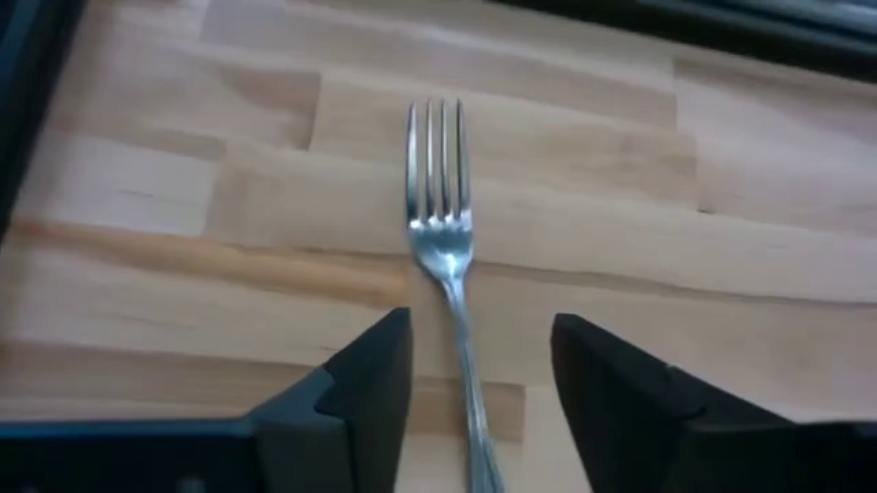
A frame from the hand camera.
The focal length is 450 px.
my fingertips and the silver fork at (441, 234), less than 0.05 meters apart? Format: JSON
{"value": false}
